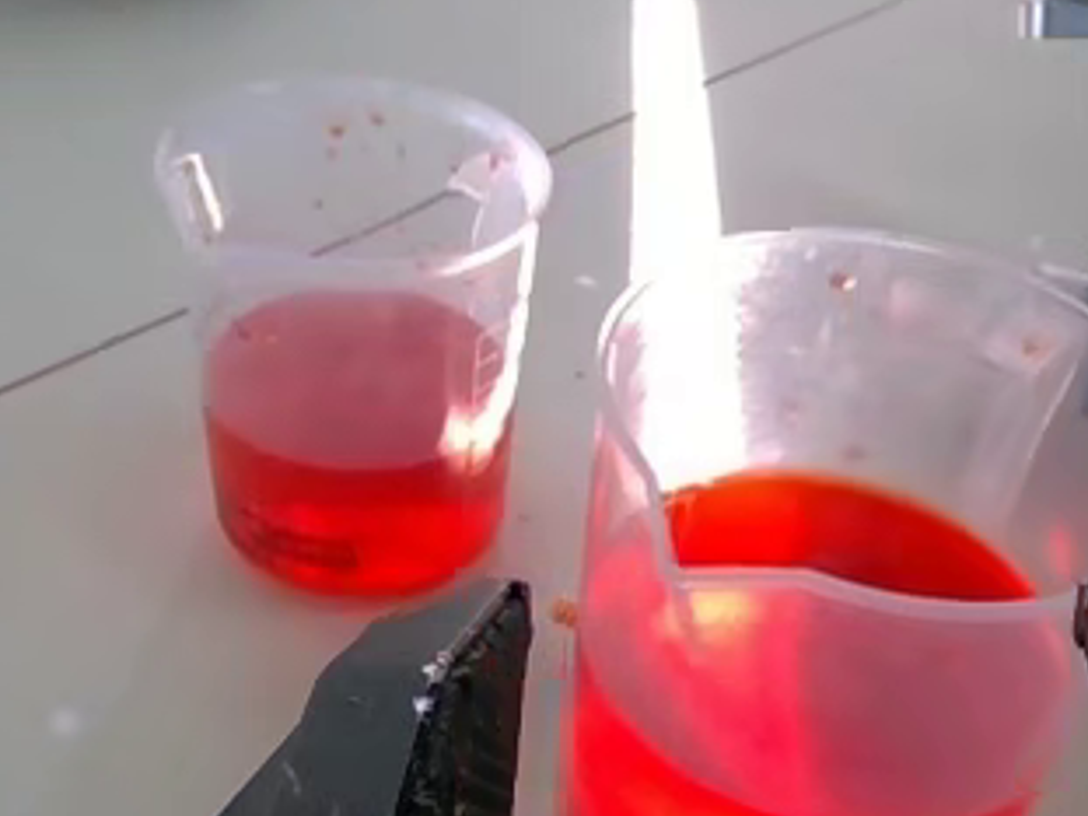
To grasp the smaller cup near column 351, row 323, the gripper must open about 2.4 inches.
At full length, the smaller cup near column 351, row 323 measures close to 4.3 inches.
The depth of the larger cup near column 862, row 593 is 7.0 inches.
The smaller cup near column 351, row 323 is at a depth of 10.2 inches.
